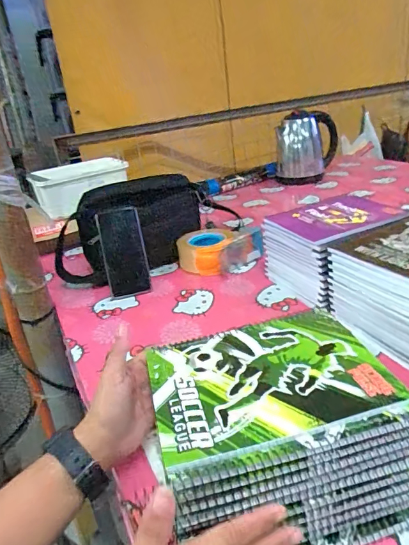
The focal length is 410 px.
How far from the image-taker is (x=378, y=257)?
1.774ft

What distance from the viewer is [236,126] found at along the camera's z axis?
143.5 cm

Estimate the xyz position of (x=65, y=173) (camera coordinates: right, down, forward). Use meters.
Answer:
(-0.355, -0.253, 1.042)

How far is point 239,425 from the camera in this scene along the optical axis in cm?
32.4

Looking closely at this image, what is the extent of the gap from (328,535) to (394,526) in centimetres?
5.7

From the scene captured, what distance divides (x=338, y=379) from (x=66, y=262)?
2.424ft

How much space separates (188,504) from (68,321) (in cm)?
48.1

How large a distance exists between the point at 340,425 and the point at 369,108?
163.1 cm

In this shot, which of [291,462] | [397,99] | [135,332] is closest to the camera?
[291,462]

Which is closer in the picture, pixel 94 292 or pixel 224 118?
pixel 94 292

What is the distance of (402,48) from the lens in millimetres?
2102

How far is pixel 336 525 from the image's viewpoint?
1.122 ft

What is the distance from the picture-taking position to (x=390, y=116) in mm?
1709

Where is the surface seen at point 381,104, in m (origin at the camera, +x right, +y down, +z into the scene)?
(0.721, -0.687, 1.656)

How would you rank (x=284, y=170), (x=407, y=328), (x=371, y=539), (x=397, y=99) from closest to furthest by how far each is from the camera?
(x=371, y=539) < (x=407, y=328) < (x=284, y=170) < (x=397, y=99)

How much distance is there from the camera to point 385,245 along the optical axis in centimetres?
57.1

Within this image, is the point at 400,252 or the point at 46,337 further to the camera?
the point at 46,337

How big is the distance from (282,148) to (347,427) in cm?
122.3

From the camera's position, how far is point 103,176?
3.339 ft

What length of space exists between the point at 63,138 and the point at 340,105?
1034 mm

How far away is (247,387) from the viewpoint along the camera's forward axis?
361mm

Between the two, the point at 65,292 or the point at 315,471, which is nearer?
the point at 315,471

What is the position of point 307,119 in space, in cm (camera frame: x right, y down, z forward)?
(32.9, -49.3, 130.2)
